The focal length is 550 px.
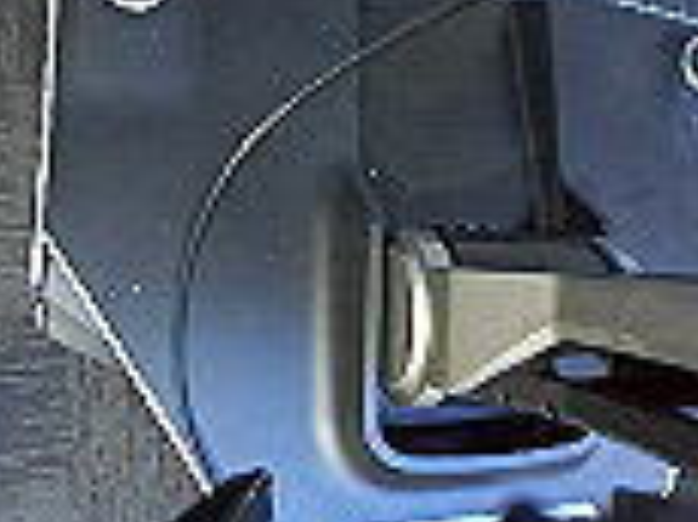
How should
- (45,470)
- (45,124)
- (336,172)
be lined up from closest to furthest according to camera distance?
1. (45,124)
2. (336,172)
3. (45,470)

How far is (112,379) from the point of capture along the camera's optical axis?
634 millimetres

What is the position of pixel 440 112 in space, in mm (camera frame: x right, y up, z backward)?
(82, 135, -498)

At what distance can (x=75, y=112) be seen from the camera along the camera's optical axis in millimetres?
366

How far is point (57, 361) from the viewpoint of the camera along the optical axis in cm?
61.3

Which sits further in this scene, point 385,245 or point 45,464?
point 45,464

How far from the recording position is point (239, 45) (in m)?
0.410

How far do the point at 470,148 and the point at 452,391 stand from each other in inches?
10.22

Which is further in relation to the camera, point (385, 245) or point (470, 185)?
point (470, 185)

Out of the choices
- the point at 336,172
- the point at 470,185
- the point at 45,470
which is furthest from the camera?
the point at 45,470

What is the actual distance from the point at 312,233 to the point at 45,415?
0.424 metres

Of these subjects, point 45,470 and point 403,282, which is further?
point 45,470

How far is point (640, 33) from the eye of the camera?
54.4 cm

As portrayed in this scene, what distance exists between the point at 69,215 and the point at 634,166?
48.8 centimetres

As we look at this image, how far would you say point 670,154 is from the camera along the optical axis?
53.9 centimetres

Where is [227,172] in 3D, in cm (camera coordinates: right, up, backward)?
(-8.8, 6.4, -39.2)

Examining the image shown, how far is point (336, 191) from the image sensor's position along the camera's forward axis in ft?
1.377

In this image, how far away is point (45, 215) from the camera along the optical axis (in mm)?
353

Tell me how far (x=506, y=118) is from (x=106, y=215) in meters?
0.365

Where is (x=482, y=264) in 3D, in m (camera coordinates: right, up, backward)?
(0.087, -0.002, -0.356)

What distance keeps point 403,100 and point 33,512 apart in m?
0.601

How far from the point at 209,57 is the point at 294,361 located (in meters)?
0.232

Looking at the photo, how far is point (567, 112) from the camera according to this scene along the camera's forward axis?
0.504 metres
